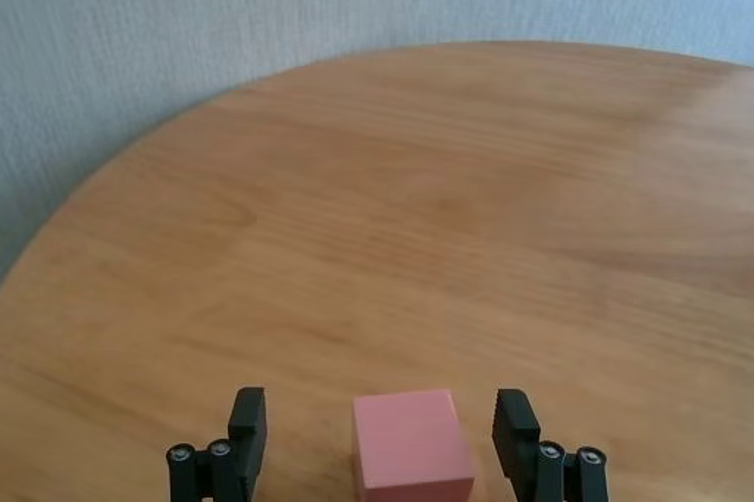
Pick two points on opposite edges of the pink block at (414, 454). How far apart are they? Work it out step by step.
True size ≈ 3.1 cm
Edge pixels: (358, 458), (469, 452)
Size in the image = √((469 - 358)² + (458 - 452)²) = 111 px
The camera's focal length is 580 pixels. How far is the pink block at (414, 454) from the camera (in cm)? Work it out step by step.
Depth = focal length · true size / size in the image = 580 · 3.1 / 111 = 16.2 cm
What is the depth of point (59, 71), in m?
0.35
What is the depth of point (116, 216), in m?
0.30
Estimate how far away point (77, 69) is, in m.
0.35
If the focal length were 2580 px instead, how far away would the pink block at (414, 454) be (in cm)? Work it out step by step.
Depth = focal length · true size / size in the image = 2580 · 3.1 / 111 = 72.1 cm
